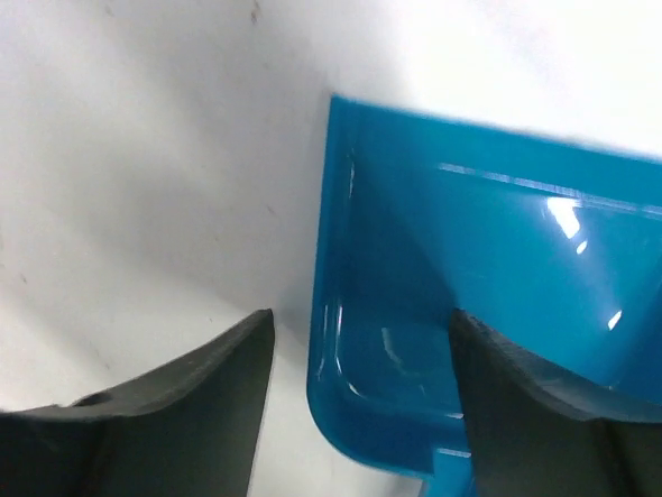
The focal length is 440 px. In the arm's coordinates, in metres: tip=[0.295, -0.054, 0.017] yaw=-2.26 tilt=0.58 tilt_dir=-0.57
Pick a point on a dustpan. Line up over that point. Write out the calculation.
Dustpan: pixel (505, 258)
Spot straight below the gripper: (355, 313)
Offset right in the picture ≈ 0.048 m
Offset up in the picture ≈ 0.020 m
Picture right, in the arm's axes = (cos(yaw), sin(yaw)) = (cos(-2.26), sin(-2.26)) = (-0.636, -0.772)
Picture up, in the arm's axes = (-sin(yaw), cos(yaw)) = (0.772, -0.636)
Move = offset right × picture right + offset up × picture up = 0.048 × (-0.636, -0.772) + 0.020 × (0.772, -0.636) = (-0.015, -0.050) m
New position = tip + move = (0.295, -0.054) + (-0.015, -0.050) = (0.280, -0.104) m
Length of the move = √((-0.015)² + (-0.050)²) = 0.052 m
Lined up already (within 0.02 m)? 0.052 ≥ 0.02, so no
